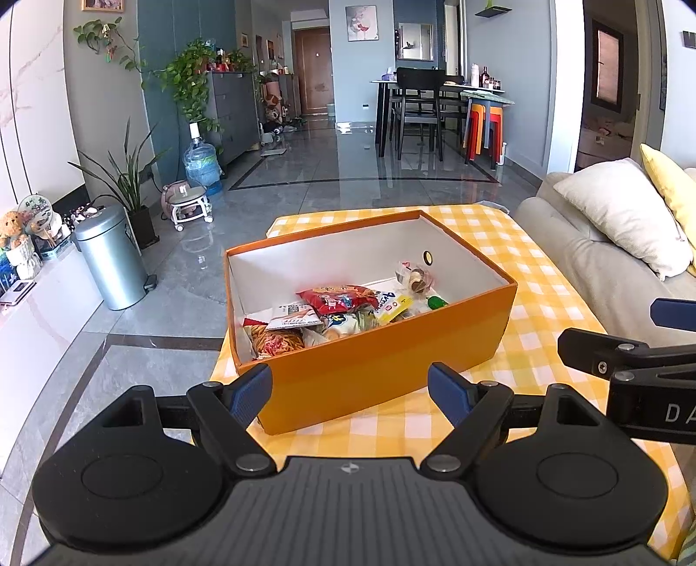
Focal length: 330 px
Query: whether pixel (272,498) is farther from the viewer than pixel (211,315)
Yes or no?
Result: no
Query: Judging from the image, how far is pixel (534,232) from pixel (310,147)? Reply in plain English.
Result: Measured point to point, pixel (534,232) and pixel (310,147) are 2.99 m apart.
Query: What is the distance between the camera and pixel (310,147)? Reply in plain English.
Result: Along the camera's viewing axis, pixel (310,147) is 3.28 m out.
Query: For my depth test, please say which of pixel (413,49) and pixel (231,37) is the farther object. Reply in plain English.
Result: For pixel (413,49) versus pixel (231,37), the deeper object is pixel (413,49).
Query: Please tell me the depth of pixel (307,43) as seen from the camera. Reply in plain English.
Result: The camera is separated from pixel (307,43) by 4.32 m.
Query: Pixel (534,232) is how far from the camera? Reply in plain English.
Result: From the lens, pixel (534,232) is about 0.82 m away.
